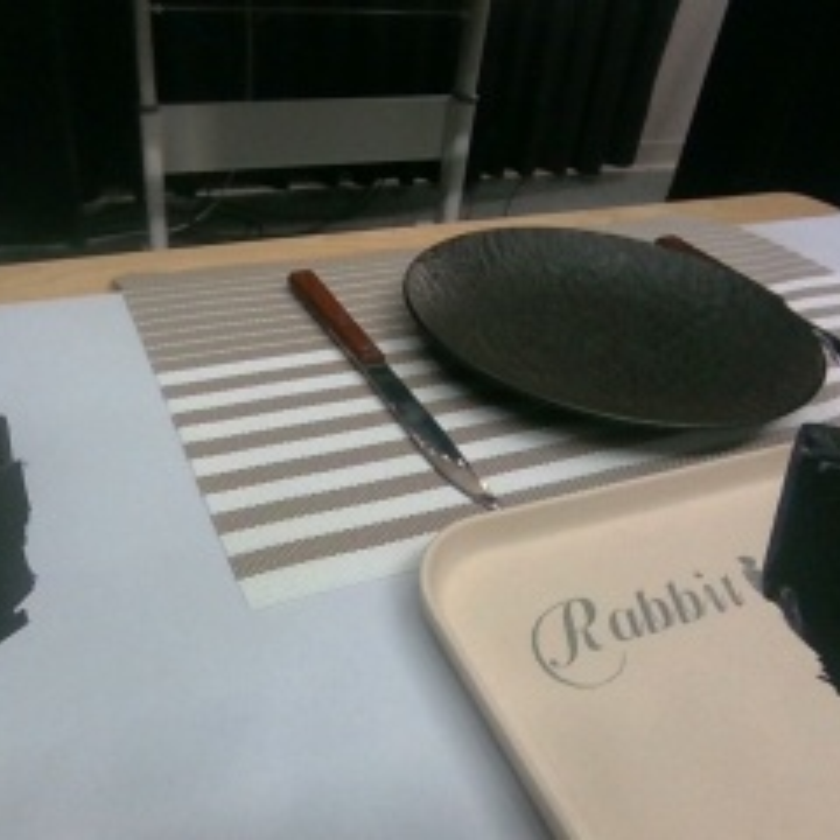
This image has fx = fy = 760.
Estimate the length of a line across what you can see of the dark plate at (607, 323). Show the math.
Physical size ≈ 20.2 cm
Opposite edges: (409, 276), (819, 379)
Apparent size = √((819 - 409)² + (379 - 276)²) = 423 px
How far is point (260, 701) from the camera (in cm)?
22.3
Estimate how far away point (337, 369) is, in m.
0.371
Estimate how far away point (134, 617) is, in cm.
24.6
